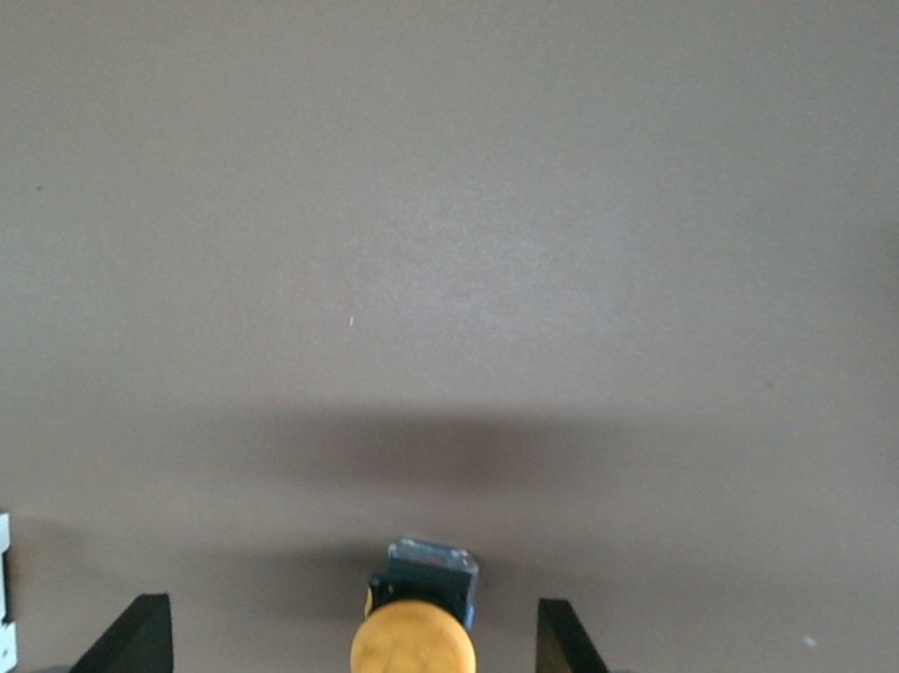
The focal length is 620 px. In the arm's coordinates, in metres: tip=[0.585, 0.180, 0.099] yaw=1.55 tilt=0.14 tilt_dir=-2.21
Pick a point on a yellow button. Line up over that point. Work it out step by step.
Yellow button: pixel (414, 657)
Spot straight below the gripper: (402, 519)
Gap right in the picture ≈ 0.012 m
Gap up in the picture ≈ -0.026 m
Picture right, in the arm's axes = (cos(yaw), sin(yaw)) = (cos(1.55), sin(1.55)) = (0.021, 1.000)
Picture up, in the arm's axes = (-sin(yaw), cos(yaw)) = (-1.000, 0.021)
Move = gap right · picture right + gap up · picture up = 0.012 · (0.021, 1.000) + (-0.026) · (-1.000, 0.021) = (0.026, 0.011) m
Goal = tip + move = (0.585, 0.180) + (0.026, 0.011) = (0.611, 0.191) m
Distance to move = √(0.026² + 0.011²) = 0.028 m
Lined up before the move (within 0.02 m)? 0.028 ≥ 0.02, so no
